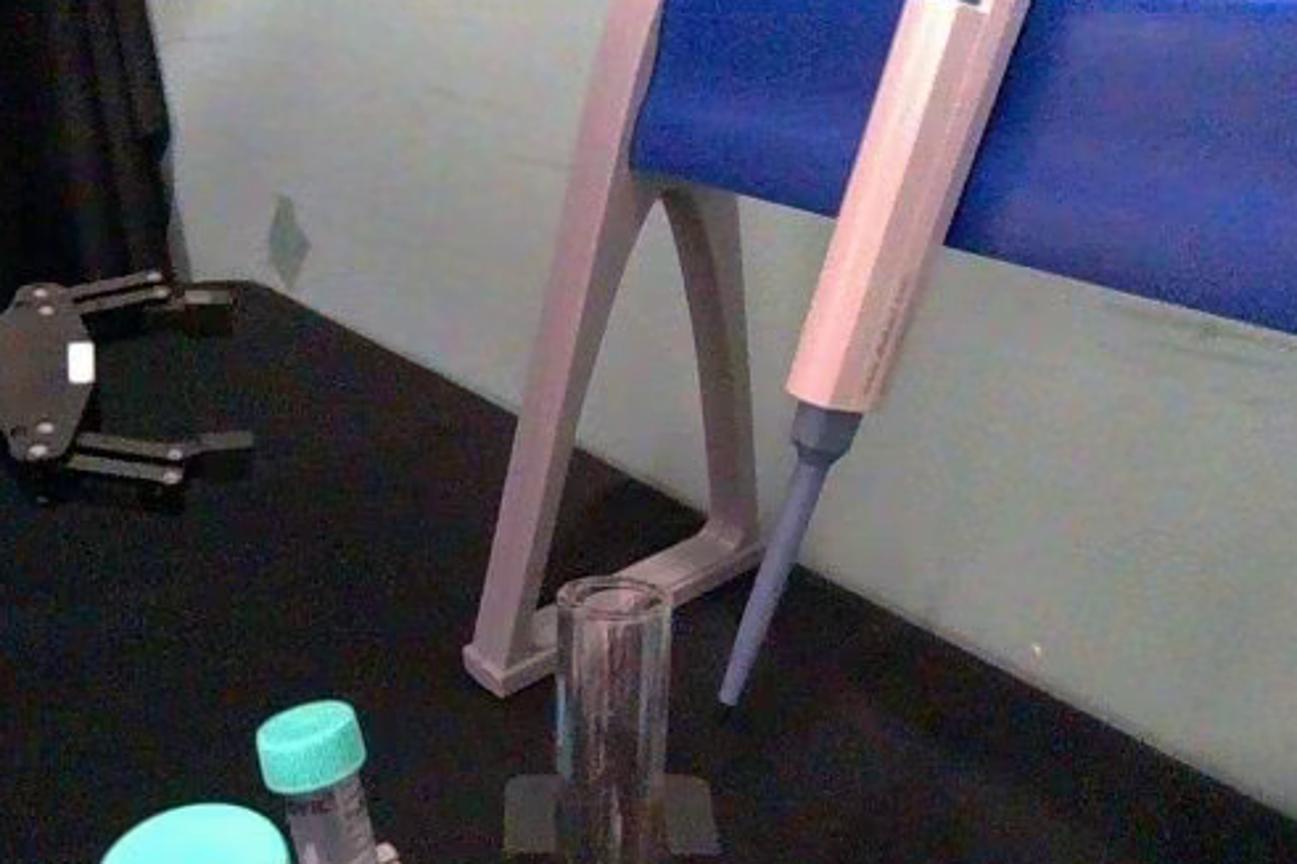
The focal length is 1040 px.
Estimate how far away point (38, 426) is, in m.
0.339
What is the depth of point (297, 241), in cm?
79.7
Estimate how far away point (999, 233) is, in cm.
26.0
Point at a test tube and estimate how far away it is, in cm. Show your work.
Position in the image: (614, 622)
Opposite edges: (562, 797), (662, 799)
Apparent size = √((662 − 562)² + (799 − 797)²) = 100 px
Real size ≈ 1.4 cm
Distance = focal length × real size ÷ apparent size = 1040 × 1.4 ÷ 100 = 14.6 cm
